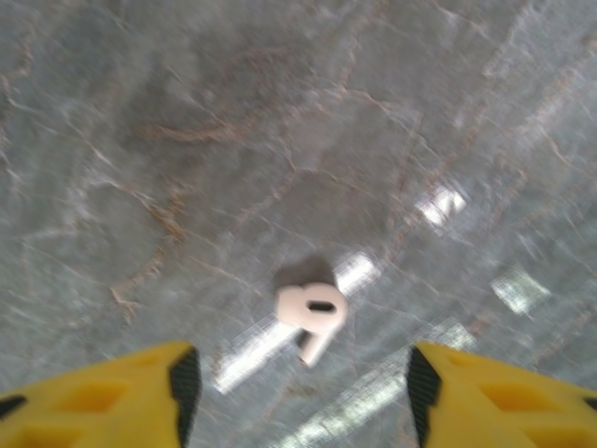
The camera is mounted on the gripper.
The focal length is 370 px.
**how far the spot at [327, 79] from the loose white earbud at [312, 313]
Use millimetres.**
around 67 mm

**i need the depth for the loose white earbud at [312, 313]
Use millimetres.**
around 111 mm

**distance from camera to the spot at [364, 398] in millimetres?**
around 143 mm

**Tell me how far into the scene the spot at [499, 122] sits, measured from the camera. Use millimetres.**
around 108 mm

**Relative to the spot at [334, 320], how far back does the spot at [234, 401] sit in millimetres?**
around 25 mm

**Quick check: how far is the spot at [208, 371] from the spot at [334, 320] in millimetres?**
around 52 mm

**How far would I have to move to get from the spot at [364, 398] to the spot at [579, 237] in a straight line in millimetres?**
around 99 mm

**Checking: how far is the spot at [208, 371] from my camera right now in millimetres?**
around 129 mm

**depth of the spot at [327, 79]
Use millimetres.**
around 98 mm

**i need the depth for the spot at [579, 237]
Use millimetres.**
around 127 mm

